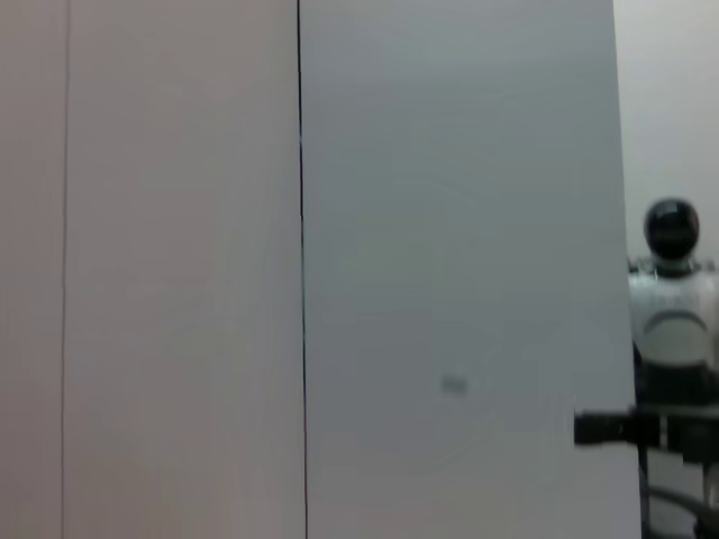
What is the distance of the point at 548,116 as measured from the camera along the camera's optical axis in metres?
0.830

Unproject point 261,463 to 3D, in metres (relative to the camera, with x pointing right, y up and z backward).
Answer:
(-0.104, -0.220, -0.789)

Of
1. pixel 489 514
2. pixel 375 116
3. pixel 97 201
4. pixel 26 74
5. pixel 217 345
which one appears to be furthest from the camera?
pixel 375 116

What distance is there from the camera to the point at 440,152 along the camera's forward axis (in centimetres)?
86.9

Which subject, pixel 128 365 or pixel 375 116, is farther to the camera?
pixel 375 116

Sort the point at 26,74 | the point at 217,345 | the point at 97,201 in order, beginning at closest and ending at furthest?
the point at 26,74, the point at 97,201, the point at 217,345

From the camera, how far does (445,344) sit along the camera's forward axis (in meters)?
0.844

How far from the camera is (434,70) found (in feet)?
2.897

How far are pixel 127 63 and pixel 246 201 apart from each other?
218 millimetres

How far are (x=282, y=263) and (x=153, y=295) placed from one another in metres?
0.253

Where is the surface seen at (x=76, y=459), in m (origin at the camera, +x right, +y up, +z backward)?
(-0.215, -0.147, -0.540)

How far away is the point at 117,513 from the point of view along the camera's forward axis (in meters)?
0.573

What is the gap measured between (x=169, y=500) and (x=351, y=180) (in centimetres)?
46.0

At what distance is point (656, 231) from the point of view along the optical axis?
210.4 centimetres

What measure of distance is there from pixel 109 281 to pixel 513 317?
1.527 ft

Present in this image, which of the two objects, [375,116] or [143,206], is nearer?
[143,206]

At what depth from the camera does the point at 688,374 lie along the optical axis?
2152mm

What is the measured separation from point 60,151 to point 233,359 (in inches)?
11.65

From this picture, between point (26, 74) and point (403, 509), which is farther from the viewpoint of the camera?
point (403, 509)

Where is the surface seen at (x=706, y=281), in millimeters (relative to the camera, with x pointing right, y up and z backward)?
(1090, -28, -2128)

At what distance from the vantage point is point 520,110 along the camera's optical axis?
84.2 centimetres

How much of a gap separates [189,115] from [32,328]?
0.293 m

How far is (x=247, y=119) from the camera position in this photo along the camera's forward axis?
0.814m
